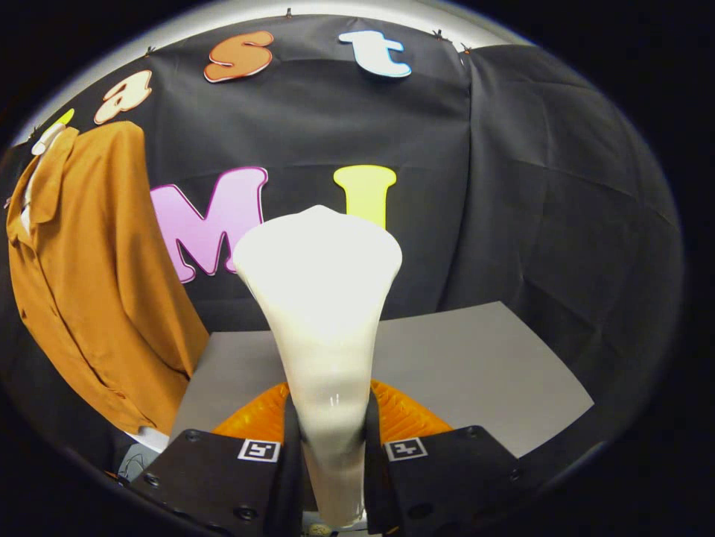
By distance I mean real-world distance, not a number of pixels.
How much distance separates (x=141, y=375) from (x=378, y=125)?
0.77 metres

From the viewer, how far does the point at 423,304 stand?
2.819ft

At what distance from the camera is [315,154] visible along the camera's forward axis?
0.55m

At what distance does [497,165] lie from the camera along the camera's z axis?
0.60m

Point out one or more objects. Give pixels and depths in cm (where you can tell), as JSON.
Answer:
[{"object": "orange-brown shirt", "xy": [90, 283]}, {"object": "pale hanger", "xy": [48, 138]}, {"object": "white garment steamer", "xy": [319, 297], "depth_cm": 10.3}]

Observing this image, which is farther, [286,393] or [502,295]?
[502,295]

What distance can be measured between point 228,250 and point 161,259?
0.39 meters

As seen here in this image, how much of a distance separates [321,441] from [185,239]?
0.65m

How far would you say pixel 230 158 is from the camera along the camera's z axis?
0.49 metres

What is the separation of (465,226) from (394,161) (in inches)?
13.12

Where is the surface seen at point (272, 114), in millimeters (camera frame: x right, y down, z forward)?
(-202, -456, 475)

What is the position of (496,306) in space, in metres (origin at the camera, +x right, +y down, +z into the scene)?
(0.249, 0.073, 0.380)

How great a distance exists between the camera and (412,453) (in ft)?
0.19

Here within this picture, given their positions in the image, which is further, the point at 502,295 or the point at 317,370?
the point at 502,295

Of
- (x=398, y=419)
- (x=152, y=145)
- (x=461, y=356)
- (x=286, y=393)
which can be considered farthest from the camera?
(x=152, y=145)

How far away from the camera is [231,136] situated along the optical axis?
1.524ft

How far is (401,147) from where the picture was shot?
0.60m

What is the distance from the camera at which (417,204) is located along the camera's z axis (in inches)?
26.99
